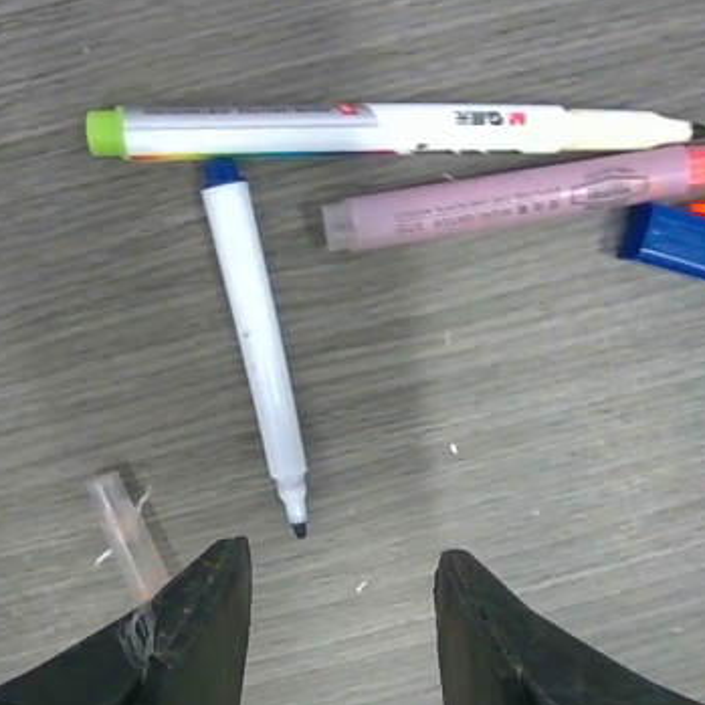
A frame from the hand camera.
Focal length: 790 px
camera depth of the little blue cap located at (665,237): 17 cm.
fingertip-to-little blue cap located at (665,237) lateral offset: Right 7 cm.
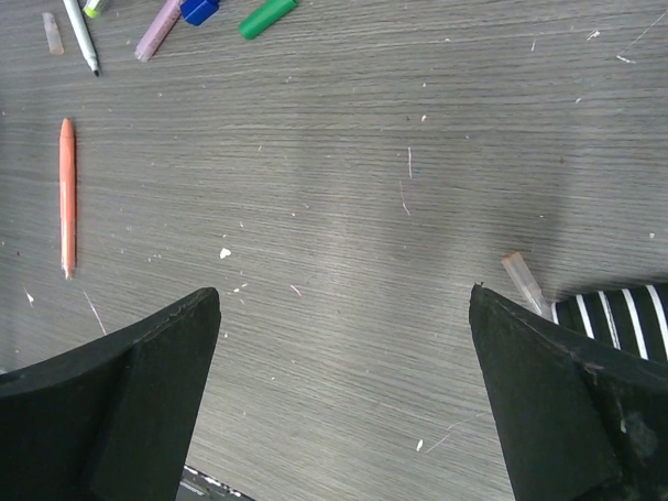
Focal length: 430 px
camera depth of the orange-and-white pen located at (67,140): 37 cm.
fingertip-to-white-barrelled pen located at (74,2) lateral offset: Left 22 cm.
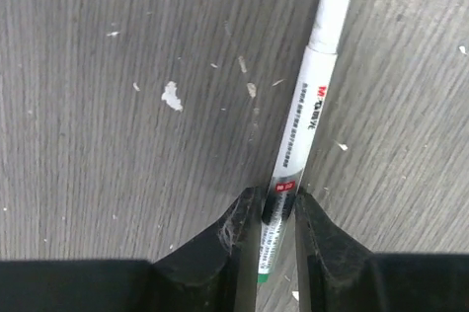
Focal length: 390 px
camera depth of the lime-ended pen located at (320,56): 12 cm.
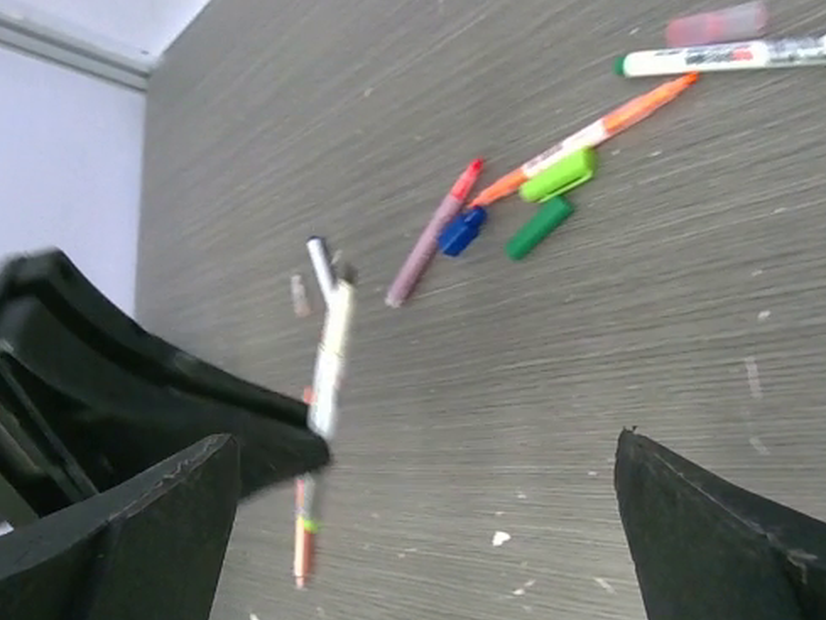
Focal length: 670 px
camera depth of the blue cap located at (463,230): 37 cm.
